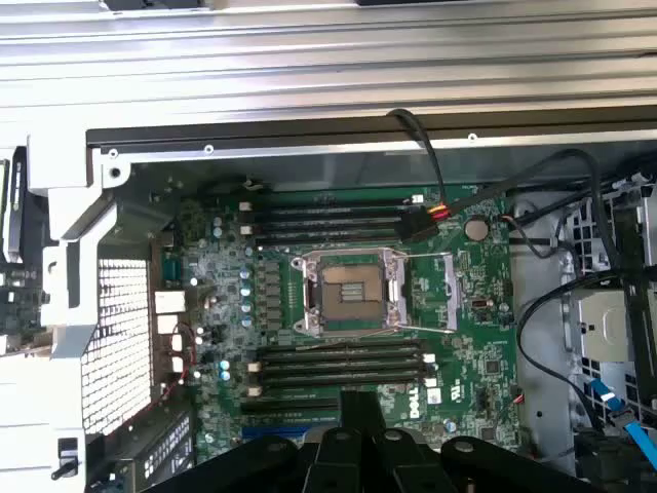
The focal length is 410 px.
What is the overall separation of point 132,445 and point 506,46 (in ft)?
1.49

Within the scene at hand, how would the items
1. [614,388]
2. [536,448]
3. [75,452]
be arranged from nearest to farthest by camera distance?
[75,452], [614,388], [536,448]

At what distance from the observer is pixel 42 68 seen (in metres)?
0.39

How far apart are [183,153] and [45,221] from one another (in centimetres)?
19.4

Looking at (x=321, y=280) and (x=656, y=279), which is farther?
(x=321, y=280)

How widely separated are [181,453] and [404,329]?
8.31 inches

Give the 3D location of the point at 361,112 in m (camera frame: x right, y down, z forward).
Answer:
(0.032, -0.131, 0.380)

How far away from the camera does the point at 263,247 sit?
1.183 ft

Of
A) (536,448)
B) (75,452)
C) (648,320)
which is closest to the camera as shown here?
(75,452)

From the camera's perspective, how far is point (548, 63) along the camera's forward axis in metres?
0.38

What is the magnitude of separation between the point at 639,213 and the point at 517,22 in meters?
0.21

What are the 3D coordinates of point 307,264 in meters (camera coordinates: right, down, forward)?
(-0.018, 0.012, 0.358)

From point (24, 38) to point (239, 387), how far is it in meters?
0.39

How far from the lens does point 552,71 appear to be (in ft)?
1.23

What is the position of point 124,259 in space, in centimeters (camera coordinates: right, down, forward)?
(-14.5, 0.6, 28.7)

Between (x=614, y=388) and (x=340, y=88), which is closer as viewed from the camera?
(x=614, y=388)

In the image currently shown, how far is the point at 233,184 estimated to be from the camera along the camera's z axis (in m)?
0.33

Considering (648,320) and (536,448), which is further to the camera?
(536,448)

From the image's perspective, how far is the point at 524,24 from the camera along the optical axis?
1.243 feet

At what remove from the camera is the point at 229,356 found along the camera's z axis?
0.36 m

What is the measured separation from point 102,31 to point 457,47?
34.3cm

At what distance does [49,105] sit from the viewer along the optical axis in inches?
15.16

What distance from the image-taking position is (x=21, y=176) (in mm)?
303
